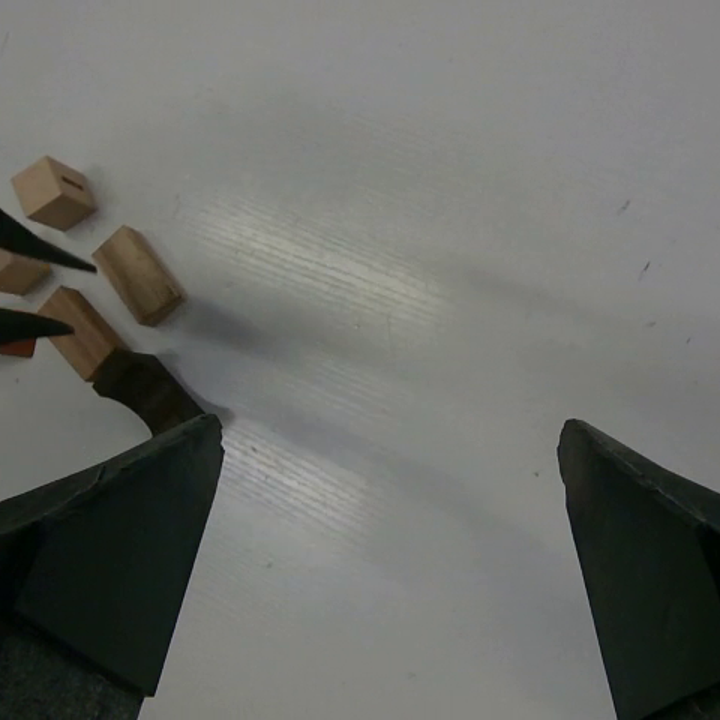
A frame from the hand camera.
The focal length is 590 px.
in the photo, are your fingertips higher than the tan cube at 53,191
no
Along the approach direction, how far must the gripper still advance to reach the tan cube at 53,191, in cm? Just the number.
22.3
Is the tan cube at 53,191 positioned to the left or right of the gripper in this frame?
left
